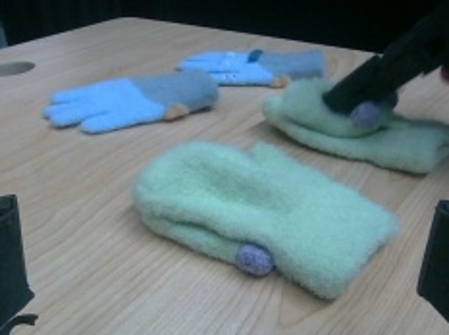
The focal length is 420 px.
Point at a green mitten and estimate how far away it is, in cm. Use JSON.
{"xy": [247, 205], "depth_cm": 19.1}
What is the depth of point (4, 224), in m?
0.082
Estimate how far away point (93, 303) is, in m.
0.173
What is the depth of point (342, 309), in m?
0.166
